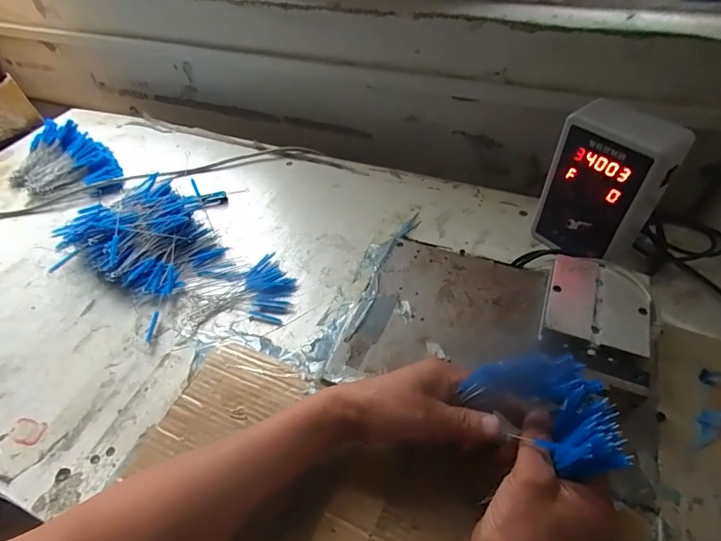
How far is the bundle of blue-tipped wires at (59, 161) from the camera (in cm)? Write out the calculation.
Edge pixels: (11, 175), (123, 175)
Actual span ≈ 19.1 cm
Span in the image = 123 − 11 = 112 px
Focal length ≈ 420 px
Distance = focal length × actual span / span in the image = 420 × 19.1 / 112 = 71.6 cm
